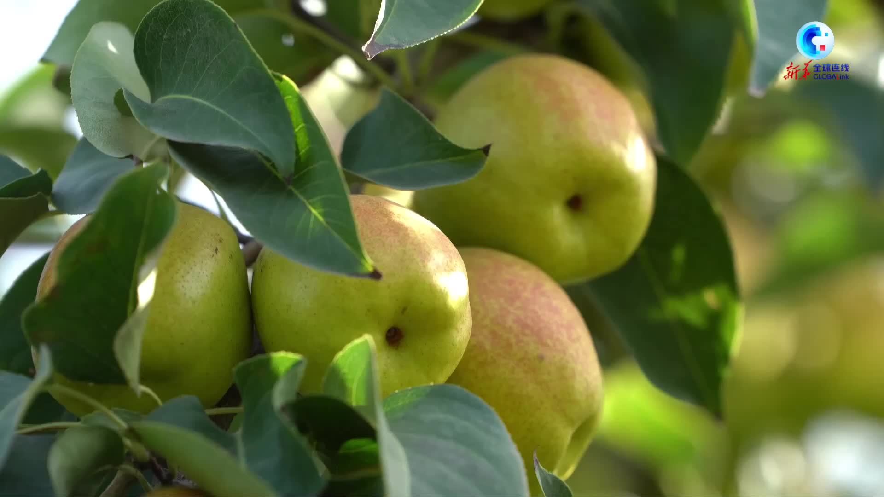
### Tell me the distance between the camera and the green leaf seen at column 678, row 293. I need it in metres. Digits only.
0.560

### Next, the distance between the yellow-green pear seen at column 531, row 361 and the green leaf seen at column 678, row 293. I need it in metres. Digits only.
0.140

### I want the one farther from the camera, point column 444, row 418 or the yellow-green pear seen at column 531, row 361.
yellow-green pear seen at column 531, row 361

